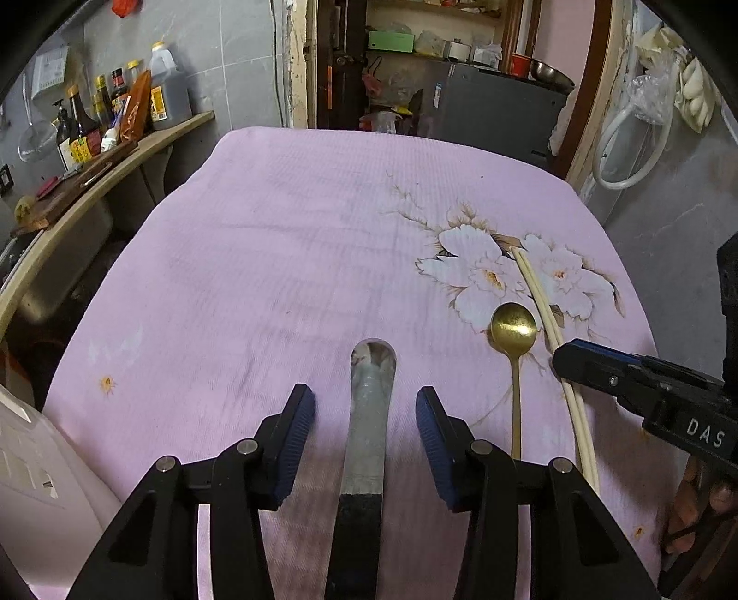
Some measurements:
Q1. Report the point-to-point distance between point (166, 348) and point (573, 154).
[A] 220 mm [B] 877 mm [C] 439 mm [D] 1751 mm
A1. B

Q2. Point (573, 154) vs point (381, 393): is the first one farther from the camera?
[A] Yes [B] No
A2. A

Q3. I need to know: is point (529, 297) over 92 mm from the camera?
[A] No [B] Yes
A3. B

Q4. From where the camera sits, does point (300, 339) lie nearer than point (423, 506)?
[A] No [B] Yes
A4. A

